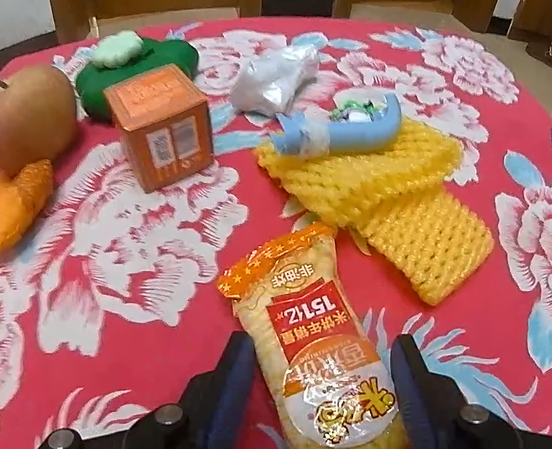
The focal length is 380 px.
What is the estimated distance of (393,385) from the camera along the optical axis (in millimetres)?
104

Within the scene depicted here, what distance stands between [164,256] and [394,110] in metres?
0.14

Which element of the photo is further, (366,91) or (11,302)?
(366,91)

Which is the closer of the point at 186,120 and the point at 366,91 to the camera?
the point at 186,120

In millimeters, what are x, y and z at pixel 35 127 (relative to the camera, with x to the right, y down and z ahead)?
(-139, -56, 181)

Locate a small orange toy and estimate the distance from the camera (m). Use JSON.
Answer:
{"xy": [12, 205], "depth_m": 0.163}

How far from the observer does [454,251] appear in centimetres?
15.8

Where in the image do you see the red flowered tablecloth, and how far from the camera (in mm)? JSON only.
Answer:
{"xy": [22, 331], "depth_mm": 147}

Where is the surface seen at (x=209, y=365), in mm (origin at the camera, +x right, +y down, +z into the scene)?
(-28, 56, 144)

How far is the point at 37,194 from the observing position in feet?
0.58

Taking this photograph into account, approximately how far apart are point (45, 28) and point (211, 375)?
6.424 ft

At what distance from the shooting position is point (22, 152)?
183 millimetres

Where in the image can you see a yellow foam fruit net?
(381,181)

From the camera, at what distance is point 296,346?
0.384ft

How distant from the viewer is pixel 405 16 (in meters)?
1.81

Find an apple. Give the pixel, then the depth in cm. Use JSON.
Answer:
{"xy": [25, 115], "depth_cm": 17.4}

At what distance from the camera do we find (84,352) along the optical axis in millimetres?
144

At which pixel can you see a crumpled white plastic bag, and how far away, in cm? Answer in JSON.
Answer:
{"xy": [275, 78], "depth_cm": 23.2}

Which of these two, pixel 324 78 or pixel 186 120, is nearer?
pixel 186 120

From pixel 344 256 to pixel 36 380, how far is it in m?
0.16

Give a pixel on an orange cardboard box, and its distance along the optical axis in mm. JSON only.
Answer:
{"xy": [166, 120], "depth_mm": 174}

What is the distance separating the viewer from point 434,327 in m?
0.15

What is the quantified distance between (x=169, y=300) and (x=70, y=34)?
6.148ft
